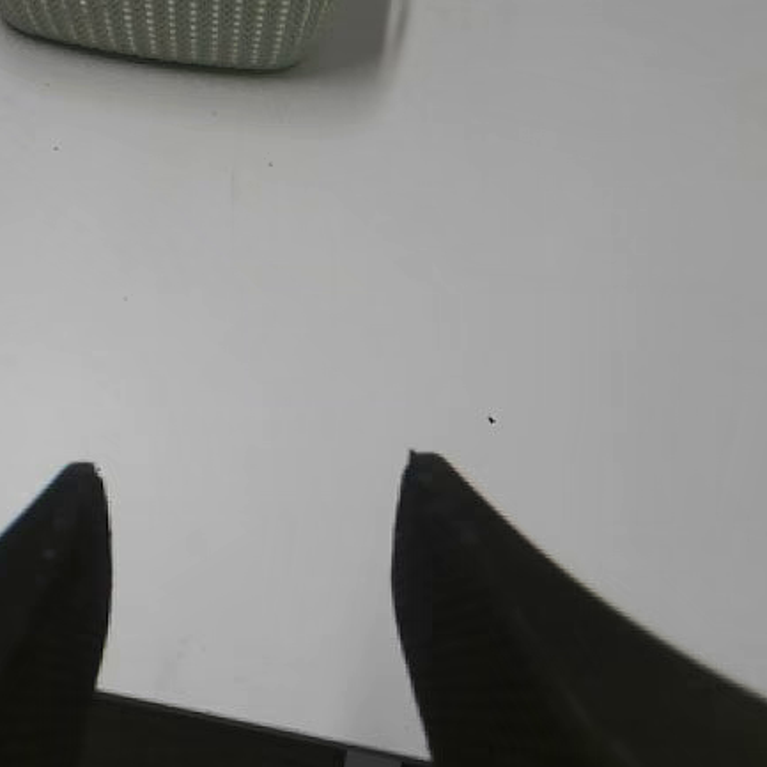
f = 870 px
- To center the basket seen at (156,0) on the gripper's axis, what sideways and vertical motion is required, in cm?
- 4.0 cm to the left; 5.1 cm up
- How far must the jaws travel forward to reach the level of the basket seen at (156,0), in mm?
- 342 mm
